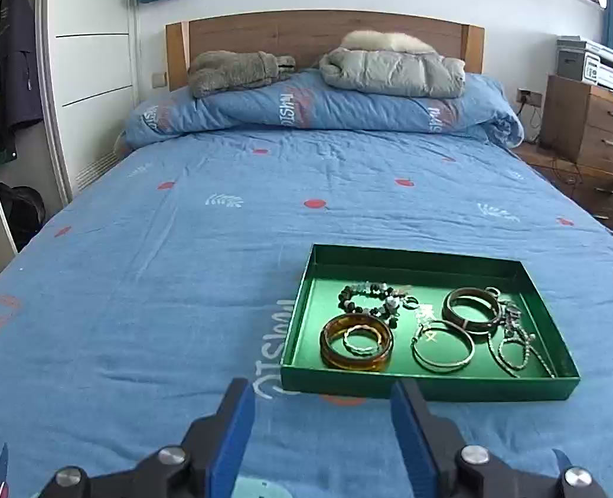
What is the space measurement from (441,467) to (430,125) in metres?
1.369

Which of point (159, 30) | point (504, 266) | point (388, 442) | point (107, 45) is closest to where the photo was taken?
point (388, 442)

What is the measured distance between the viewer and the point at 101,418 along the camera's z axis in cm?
28.9

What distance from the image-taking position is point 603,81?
4.110 feet

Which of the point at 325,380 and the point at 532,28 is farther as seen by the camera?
the point at 532,28

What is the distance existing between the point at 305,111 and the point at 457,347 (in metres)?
1.089

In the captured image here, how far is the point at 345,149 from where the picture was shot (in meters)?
1.048

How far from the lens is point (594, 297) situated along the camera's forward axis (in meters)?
0.430

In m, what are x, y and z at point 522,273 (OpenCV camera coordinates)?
(0.299, 0.028, 0.440)

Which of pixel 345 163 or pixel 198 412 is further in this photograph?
pixel 345 163

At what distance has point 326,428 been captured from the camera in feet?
0.933

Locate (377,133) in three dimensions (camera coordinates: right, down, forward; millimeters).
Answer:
(252, -422, 1255)

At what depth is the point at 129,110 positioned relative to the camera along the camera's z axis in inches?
64.75

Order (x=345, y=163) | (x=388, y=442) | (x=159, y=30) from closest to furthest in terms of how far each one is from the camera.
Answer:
(x=388, y=442), (x=345, y=163), (x=159, y=30)

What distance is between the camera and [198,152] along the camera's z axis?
1.081 m

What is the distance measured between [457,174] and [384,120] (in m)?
0.461

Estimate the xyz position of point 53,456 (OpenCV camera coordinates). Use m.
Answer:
(-0.253, 0.191, 0.246)

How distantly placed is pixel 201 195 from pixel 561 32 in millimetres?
2107

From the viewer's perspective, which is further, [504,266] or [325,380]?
[504,266]

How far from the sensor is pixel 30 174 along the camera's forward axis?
1175 millimetres

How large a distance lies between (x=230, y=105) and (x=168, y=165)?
40.9cm

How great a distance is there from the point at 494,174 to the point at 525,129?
1.138 metres

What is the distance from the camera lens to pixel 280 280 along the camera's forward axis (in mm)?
476
